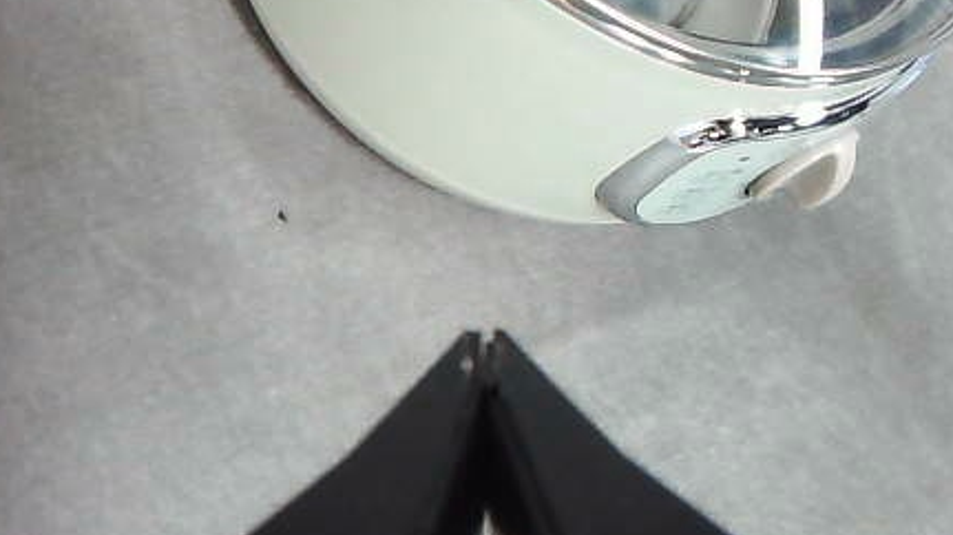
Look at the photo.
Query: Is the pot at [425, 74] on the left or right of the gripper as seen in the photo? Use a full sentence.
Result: To line up with the pot at [425, 74], the gripper must shift left.
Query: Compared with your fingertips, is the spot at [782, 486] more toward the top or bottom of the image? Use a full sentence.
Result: The spot at [782, 486] is nearer the bottom of the image than the fingertips.
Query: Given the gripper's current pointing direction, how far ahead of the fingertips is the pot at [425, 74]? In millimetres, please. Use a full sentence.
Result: In the gripper's forward direction, the gap from the tips to the pot at [425, 74] measures 166 millimetres.
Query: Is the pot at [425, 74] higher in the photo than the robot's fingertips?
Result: Yes.
